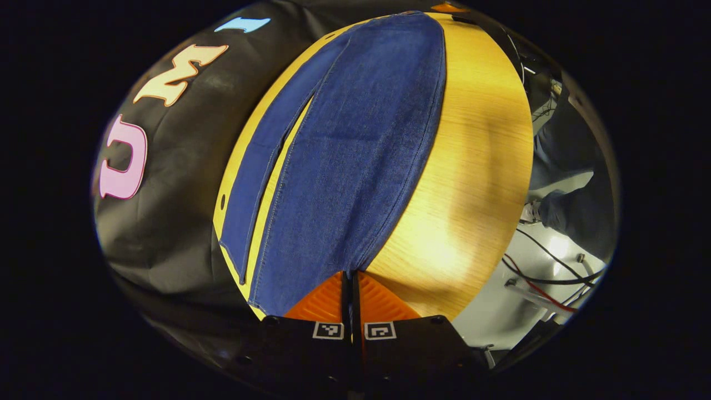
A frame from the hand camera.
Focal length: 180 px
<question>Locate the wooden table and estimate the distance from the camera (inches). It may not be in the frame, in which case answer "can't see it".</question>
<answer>477,166, 4.0in</answer>
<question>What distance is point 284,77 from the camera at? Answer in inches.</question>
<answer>Around 17.4in</answer>
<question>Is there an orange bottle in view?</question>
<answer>No</answer>
